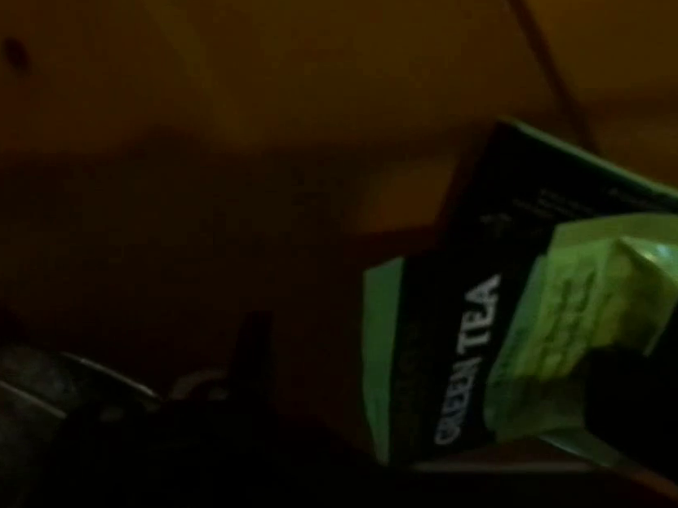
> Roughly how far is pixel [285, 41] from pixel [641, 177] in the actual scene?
9.0 cm.
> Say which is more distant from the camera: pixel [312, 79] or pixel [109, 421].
Pixel [312, 79].
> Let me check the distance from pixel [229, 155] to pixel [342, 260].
4.4 cm.
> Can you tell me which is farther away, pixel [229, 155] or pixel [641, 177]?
Pixel [229, 155].
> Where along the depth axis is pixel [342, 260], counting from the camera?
16.9 cm.
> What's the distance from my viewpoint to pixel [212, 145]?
16.9 cm.
